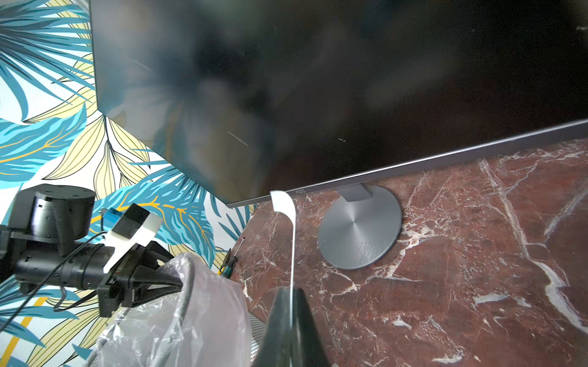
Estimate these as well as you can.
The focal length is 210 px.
[INFO] point 329,316 depth from viewpoint: 0.382 meters
[INFO] measured depth of point 417,206: 0.398 meters
[INFO] point 457,14 depth from viewpoint: 0.130 meters
